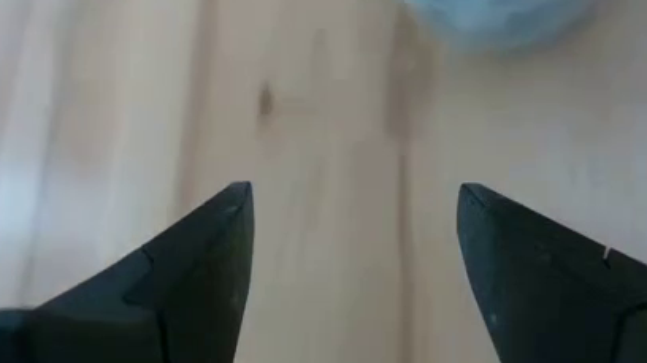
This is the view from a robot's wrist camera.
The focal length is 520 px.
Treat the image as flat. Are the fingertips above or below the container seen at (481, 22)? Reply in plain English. The fingertips appear below the container seen at (481, 22) in the image.
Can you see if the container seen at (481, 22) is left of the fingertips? no
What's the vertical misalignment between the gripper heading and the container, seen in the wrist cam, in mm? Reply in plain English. In the gripper's frame, the container sits relative to its pointing line, up or down, at 23 mm up.
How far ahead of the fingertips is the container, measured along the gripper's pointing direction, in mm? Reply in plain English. The forward offset of the container from the gripper's fingertips along the gripper's axis is 97 mm.
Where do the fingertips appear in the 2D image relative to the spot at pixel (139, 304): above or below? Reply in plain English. In the 2D image, the fingertips are above the spot at pixel (139, 304).
